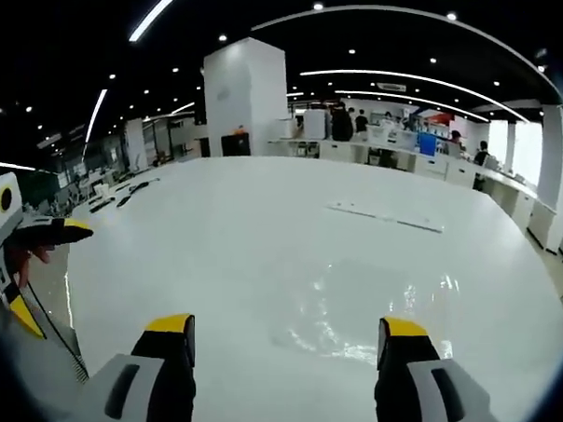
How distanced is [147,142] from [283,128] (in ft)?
14.898

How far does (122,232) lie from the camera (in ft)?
1.390

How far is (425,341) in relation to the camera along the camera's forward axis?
57 mm

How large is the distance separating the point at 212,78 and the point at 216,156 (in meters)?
1.307

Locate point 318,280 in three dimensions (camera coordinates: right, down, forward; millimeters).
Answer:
(52, 99, 263)

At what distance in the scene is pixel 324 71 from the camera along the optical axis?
3.832 metres

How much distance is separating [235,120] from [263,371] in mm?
2795

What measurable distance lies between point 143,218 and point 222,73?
2818mm

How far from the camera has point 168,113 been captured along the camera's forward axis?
477.6cm

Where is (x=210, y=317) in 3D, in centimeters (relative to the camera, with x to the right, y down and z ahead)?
(-9.0, 13.1, 20.8)

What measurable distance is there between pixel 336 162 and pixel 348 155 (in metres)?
1.262

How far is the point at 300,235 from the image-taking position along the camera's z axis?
37.7 centimetres

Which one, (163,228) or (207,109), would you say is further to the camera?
(207,109)

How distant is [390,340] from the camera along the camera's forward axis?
6.6cm

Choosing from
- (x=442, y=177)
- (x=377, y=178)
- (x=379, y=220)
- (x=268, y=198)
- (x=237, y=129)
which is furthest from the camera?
(x=237, y=129)

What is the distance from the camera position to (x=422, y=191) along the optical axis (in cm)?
59.6

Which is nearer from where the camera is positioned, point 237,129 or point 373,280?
point 373,280

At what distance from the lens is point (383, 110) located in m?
4.640

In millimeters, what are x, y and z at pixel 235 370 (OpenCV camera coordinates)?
(-48, 158, 144)

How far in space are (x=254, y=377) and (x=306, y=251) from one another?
22.4 centimetres

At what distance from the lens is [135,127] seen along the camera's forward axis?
4.102 m

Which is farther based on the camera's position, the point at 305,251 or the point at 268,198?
the point at 268,198

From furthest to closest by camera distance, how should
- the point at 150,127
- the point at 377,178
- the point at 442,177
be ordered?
1. the point at 150,127
2. the point at 442,177
3. the point at 377,178
